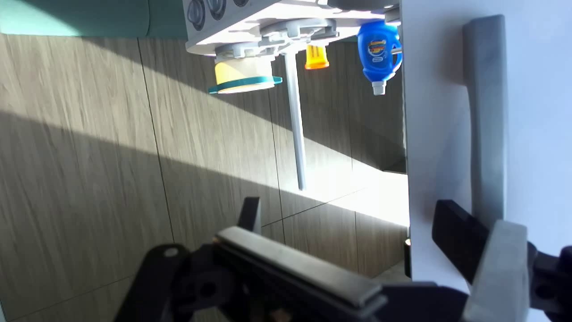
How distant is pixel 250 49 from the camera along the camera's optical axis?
25.46 inches

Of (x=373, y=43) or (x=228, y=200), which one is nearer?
(x=373, y=43)

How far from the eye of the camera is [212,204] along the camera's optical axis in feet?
8.578

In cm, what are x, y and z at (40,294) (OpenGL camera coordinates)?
(-151.1, -80.3, -201.3)

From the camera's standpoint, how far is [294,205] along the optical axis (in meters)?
3.083

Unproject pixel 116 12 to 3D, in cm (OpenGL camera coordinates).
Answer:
(-101.8, 90.1, -196.1)

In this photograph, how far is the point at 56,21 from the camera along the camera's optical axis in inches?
71.47

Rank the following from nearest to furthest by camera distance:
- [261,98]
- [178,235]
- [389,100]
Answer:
[178,235], [261,98], [389,100]

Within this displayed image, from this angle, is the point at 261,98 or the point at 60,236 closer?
the point at 60,236

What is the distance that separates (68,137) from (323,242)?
7.763ft

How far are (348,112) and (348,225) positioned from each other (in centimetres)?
119.4

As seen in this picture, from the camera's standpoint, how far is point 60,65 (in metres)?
1.970

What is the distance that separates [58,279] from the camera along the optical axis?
2061 mm

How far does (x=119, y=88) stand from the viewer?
7.111 feet

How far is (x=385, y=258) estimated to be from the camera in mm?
3942

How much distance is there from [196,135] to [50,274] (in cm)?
127.8

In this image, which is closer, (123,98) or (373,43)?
(373,43)

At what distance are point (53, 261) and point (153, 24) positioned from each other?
1630 millimetres

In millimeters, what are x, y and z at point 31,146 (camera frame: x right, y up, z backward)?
(-1509, 98, -1937)

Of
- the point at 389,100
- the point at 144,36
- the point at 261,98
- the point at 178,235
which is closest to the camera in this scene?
the point at 144,36

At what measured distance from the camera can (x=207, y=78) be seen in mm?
2494

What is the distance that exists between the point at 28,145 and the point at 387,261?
3648mm

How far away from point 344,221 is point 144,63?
2390 mm
